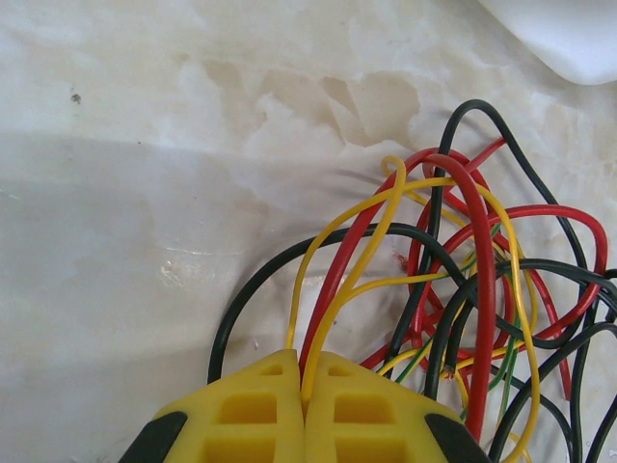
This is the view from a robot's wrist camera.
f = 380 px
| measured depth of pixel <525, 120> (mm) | 164 |
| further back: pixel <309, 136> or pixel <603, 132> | pixel <603, 132> |
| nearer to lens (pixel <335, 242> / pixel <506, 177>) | pixel <335, 242> |
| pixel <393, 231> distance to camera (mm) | 112 |
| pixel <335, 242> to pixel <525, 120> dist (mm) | 117 |
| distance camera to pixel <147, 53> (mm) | 92 |
